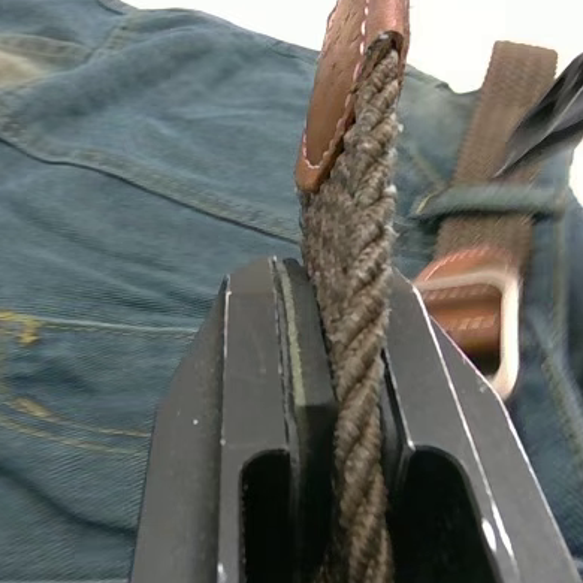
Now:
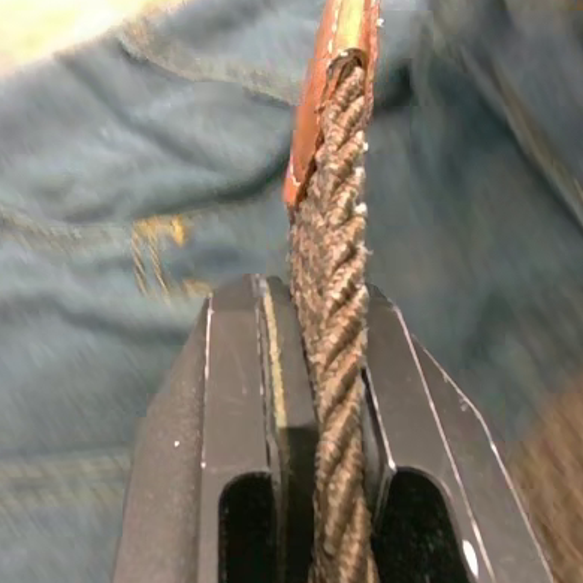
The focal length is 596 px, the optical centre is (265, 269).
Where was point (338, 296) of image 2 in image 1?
moved
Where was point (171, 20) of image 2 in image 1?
[24, 101]
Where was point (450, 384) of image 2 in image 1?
on the gripper
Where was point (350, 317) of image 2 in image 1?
moved
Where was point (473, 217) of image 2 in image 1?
hidden
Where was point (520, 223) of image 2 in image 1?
hidden
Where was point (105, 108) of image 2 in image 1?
out of view
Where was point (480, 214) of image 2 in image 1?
hidden
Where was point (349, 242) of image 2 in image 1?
moved
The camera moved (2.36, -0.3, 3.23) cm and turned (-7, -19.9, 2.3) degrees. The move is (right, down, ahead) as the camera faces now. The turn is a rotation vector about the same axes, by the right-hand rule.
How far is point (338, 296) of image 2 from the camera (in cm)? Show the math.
Match in image 1: it moved, so can't triangulate
Estimated depth ≈ 6.9 cm
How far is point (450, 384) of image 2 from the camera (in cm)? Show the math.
Match in image 1: it moves with the camera, so can't triangulate
Estimated depth ≈ 6.8 cm
